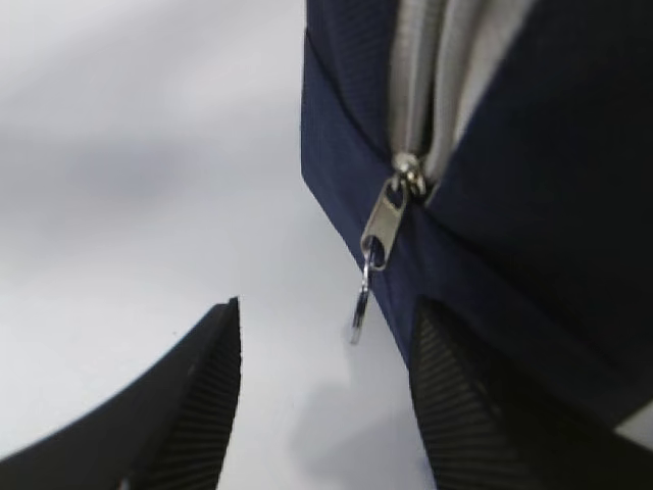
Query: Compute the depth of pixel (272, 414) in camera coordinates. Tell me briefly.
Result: About 6.6 inches from the camera.
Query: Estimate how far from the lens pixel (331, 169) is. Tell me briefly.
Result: About 5.8 inches from the camera.
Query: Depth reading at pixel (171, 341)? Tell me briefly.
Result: Roughly 7.3 inches from the viewpoint.
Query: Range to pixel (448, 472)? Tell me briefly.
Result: Depth: 3.7 inches.
